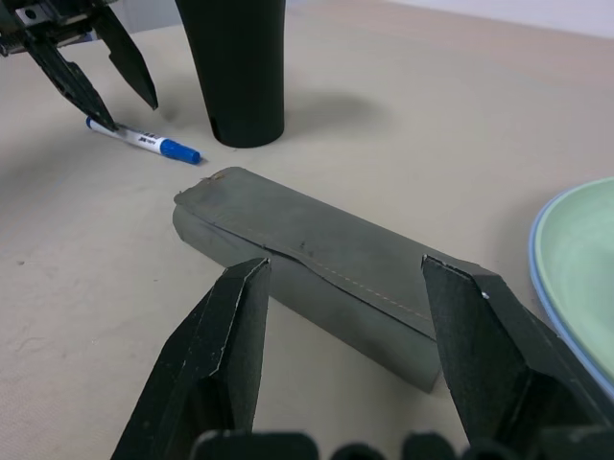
What's the z-distance of the spot at pixel (106,336) from the camera, in inches? Digits only.
=> 7
Work out how far the spot at pixel (67,316) is from the camera's viewpoint. Answer in inches. Digits only.
=> 7
Is the spot at pixel (242,106) less than 14 in away from where the picture was taken? (Y/N)
=> Y
Check whether the spot at pixel (262,207) lies at a greater depth than the spot at pixel (53,195). (Y/N)
=> N
